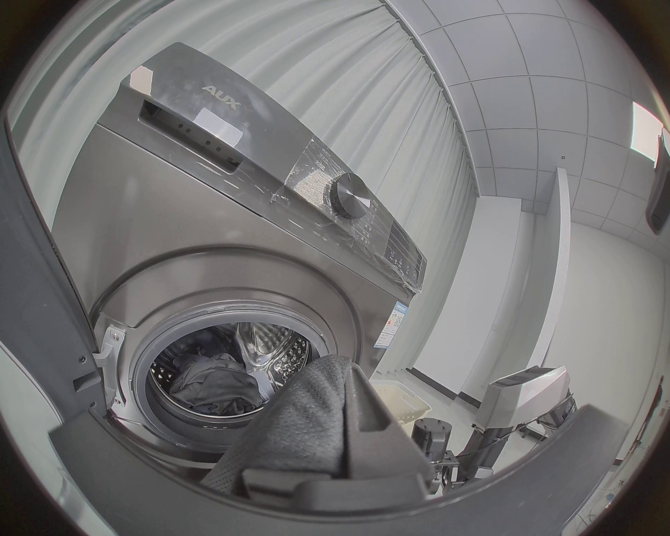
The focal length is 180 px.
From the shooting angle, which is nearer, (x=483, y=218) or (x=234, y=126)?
(x=234, y=126)

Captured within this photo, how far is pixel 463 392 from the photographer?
166.9cm

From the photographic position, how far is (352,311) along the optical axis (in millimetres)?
298

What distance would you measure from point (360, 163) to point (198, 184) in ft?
3.12

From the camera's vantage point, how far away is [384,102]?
893mm

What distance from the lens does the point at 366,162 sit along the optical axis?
0.93 meters

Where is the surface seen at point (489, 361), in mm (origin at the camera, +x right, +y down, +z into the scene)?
(1905, 1173, 1639)

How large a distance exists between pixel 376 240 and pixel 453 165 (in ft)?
6.79

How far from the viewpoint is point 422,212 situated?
1352mm

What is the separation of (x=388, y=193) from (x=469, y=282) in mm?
1903

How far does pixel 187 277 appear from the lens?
155mm

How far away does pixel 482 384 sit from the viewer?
1580mm

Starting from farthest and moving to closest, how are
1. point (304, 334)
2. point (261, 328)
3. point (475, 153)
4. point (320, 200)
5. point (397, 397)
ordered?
point (475, 153), point (397, 397), point (261, 328), point (304, 334), point (320, 200)

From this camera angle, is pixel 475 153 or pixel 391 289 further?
pixel 475 153

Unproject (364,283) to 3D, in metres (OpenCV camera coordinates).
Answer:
(0.047, 0.028, 0.291)

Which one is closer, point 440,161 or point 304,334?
point 304,334

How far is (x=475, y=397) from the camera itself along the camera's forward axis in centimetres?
155.5

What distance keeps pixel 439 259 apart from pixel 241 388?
6.456 feet

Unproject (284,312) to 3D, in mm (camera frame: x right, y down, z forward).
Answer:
(-65, 60, 226)

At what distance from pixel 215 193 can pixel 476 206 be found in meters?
3.38

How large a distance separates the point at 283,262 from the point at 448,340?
252.3cm

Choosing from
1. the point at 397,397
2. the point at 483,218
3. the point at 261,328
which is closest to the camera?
the point at 261,328

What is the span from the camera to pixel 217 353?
0.45m
